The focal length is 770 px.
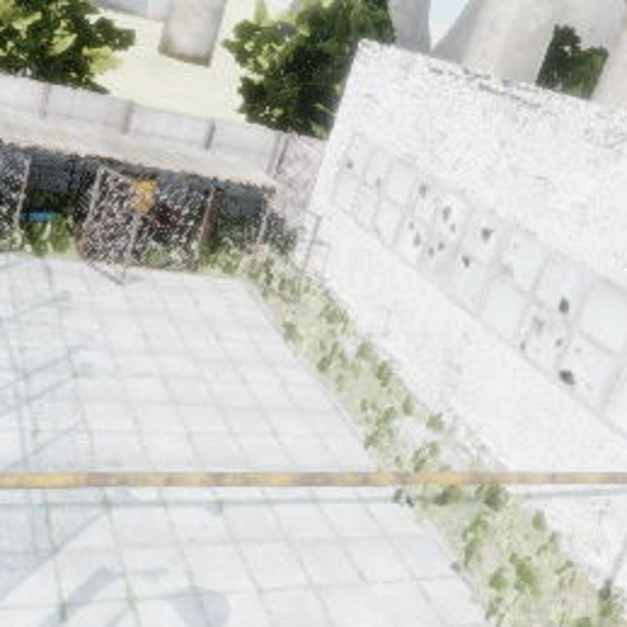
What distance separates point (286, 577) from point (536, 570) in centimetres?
479

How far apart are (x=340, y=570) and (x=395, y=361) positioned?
850cm

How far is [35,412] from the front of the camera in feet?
48.7

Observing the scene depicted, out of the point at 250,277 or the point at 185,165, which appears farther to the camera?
the point at 250,277

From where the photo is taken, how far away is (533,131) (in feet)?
57.4

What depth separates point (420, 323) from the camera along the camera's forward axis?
20.7 metres

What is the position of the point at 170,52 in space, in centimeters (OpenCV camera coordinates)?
(-1355, -2480, 6949)

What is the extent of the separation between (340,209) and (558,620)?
13705 millimetres

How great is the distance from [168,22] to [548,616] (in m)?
66.1

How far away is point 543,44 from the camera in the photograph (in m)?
27.9

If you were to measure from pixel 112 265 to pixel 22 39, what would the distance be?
8996 millimetres

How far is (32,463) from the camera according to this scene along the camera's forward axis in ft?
44.5

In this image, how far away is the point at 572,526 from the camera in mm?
16253

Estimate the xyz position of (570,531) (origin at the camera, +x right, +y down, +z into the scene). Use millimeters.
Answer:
(4916, 4066, 16298)

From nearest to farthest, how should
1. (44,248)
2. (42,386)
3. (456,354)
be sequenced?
(42,386), (456,354), (44,248)

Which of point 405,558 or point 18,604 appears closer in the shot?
point 18,604

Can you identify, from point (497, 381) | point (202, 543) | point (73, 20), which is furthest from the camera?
point (73, 20)

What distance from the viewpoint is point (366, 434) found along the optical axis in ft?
58.3

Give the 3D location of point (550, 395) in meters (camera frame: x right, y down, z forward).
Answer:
(4.84, 1.55, 16.83)

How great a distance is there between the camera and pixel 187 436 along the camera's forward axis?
15776 mm

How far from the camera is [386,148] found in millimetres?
22590

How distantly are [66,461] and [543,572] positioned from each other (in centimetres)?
897
